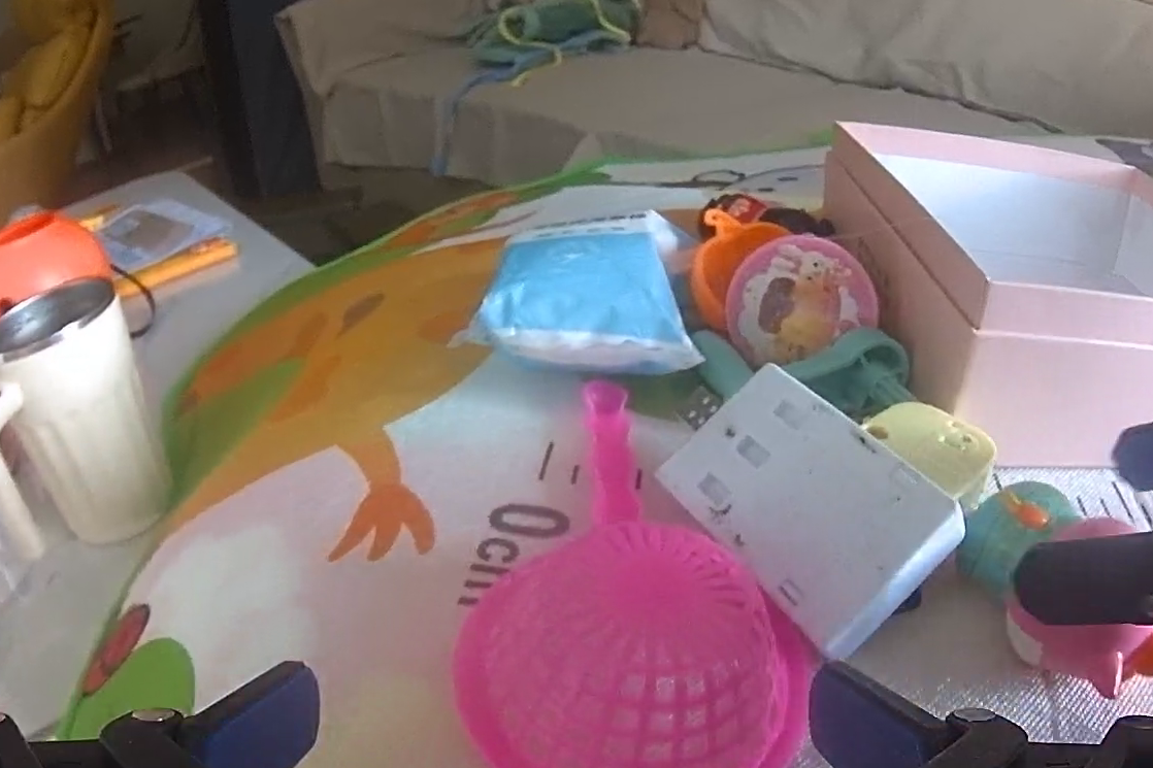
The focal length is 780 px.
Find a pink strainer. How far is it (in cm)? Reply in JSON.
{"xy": [626, 674], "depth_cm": 15.2}
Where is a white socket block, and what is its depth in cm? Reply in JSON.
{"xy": [816, 500], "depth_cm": 18.9}
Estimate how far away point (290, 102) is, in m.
1.851
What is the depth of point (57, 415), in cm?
34.1
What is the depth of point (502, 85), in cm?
124.2
